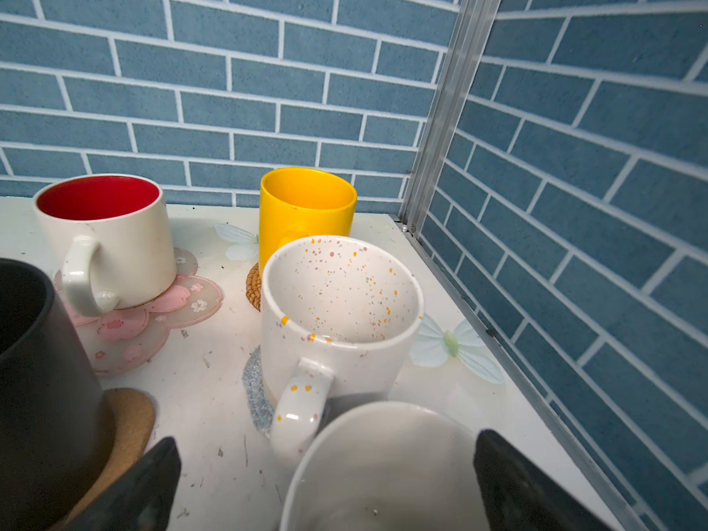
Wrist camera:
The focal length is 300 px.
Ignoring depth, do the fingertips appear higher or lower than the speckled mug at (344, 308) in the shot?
Lower
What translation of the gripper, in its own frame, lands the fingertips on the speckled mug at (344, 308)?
Right 1.7 centimetres, down 3.6 centimetres, forward 13.2 centimetres
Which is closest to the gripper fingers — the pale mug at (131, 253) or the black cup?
The black cup
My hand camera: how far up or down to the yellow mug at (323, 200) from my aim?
Up 1.9 centimetres
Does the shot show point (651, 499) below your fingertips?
Yes
